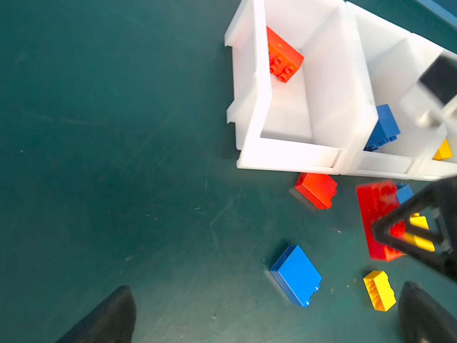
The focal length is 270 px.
> With y measured downward from the top of the image, whose center has the higher y number, the blue lego located at (293, 270) or the red plastic brick located at (316, 186)?
The blue lego.
> Suppose something hits the blue lego located at (293, 270) on the side opposite the small yellow lego located at (377, 282). Does the blue lego located at (293, 270) move left or right in the image?
Right.
> If the image is revealed gradually from the bottom up, which of the red plastic brick located at (316, 186) or the blue lego located at (293, 270) appears last?
The red plastic brick.
> Viewing this photo upside down, on which side of the small yellow lego located at (377, 282) does the blue lego located at (293, 270) appear: right or left?
Right.
